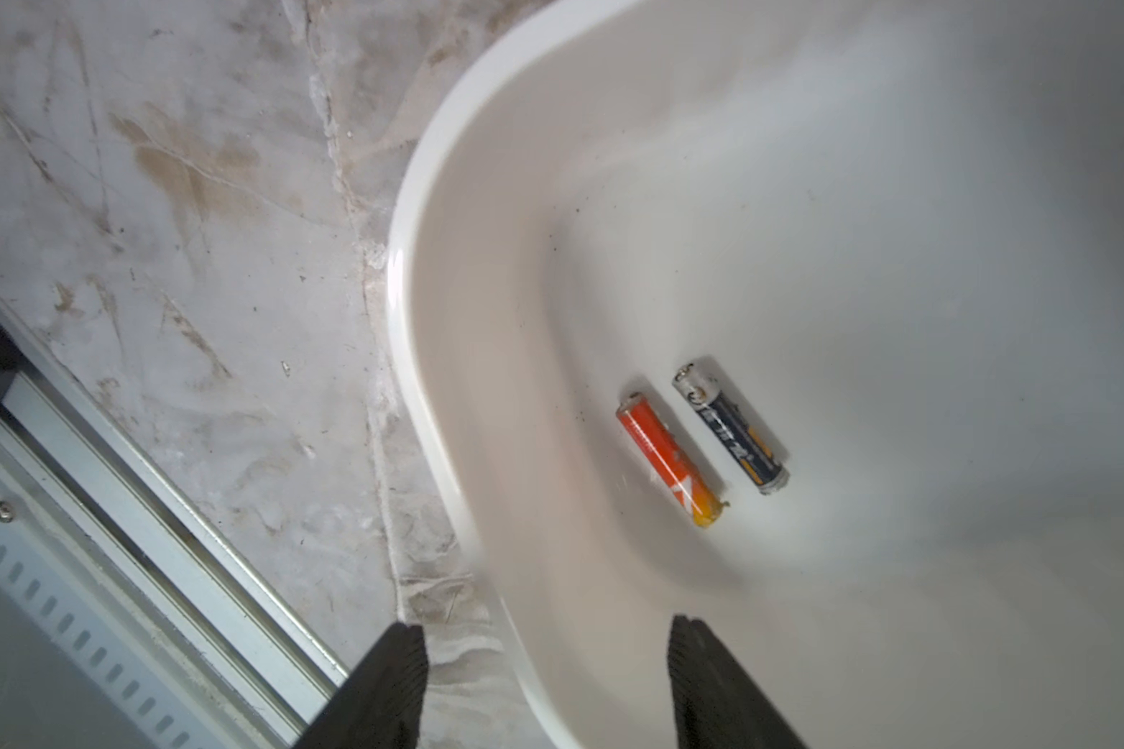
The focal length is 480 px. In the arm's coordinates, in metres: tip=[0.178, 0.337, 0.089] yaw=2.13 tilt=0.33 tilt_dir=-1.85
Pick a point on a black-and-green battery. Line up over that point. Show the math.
Black-and-green battery: pixel (696, 383)
Where the gripper would land: (597, 491)
Error right in the picture ~ 0.029 m
Error up in the picture ~ 0.035 m
Picture right, in the arm's axes = (cos(yaw), sin(yaw)) = (cos(2.13), sin(2.13)) = (-0.531, 0.848)
Picture up, in the arm's axes = (-sin(yaw), cos(yaw)) = (-0.848, -0.531)
Move = error right * picture right + error up * picture up = 0.029 * (-0.531, 0.848) + 0.035 * (-0.848, -0.531) = (-0.045, 0.006) m
Target = tip + move = (0.178, 0.337) + (-0.045, 0.006) = (0.133, 0.343) m
Length of the move = sqrt((-0.045)**2 + 0.006**2) = 0.045 m
Lined up already (within 0.02 m)? 0.045 >= 0.02, so no
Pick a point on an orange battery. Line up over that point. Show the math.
Orange battery: pixel (676, 470)
Where the gripper would land: (597, 491)
Error right in the picture ~ 0.024 m
Error up in the picture ~ 0.010 m
Picture right, in the arm's axes = (cos(yaw), sin(yaw)) = (cos(2.13), sin(2.13)) = (-0.531, 0.848)
Picture up, in the arm's axes = (-sin(yaw), cos(yaw)) = (-0.848, -0.531)
Move = error right * picture right + error up * picture up = 0.024 * (-0.531, 0.848) + 0.010 * (-0.848, -0.531) = (-0.021, 0.015) m
Target = tip + move = (0.178, 0.337) + (-0.021, 0.015) = (0.157, 0.352) m
Length of the move = sqrt((-0.021)**2 + 0.015**2) = 0.026 m
Lined up already (within 0.02 m)? 0.026 >= 0.02, so no
